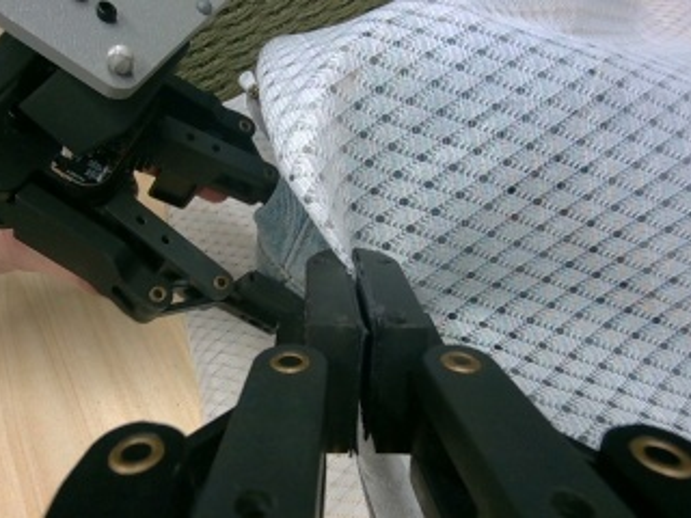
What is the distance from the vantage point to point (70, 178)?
13.1cm

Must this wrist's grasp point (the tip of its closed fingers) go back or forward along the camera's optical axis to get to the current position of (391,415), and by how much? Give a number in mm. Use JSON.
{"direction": "back", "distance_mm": 32}

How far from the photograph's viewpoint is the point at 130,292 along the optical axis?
143 millimetres

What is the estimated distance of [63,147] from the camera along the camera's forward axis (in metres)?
0.131

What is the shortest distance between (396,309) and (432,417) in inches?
0.83

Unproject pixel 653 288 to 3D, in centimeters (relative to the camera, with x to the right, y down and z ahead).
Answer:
(11.3, 1.1, 18.2)

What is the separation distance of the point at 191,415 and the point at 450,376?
0.170 metres

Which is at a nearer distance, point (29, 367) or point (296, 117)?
point (296, 117)

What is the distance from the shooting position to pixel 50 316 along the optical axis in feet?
0.774

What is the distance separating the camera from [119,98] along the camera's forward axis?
0.119 meters

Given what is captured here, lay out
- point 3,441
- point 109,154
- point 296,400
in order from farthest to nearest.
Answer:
point 3,441
point 109,154
point 296,400

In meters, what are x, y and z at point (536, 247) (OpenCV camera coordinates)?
(0.066, -0.004, 0.168)

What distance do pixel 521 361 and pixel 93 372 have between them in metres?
0.193

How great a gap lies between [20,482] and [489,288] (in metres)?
0.217

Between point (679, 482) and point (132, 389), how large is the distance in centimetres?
21.4

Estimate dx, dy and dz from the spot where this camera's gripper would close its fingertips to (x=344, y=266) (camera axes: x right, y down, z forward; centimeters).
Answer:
(0.0, -0.7, -0.6)

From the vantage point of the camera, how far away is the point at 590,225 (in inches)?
6.69

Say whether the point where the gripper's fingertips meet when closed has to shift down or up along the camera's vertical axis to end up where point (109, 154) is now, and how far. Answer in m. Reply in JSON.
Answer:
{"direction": "up", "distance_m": 0.041}

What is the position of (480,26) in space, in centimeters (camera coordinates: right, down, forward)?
(3.9, -6.8, 14.0)

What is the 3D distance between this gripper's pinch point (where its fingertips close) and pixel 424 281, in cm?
5.7

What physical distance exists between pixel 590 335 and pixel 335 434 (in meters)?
0.135

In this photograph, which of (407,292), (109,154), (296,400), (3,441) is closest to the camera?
(296,400)

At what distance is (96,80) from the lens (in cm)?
11.3

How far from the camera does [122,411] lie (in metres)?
0.209

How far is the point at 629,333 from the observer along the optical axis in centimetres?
18.3

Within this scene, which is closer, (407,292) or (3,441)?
(407,292)

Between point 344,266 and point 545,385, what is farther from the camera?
point 545,385
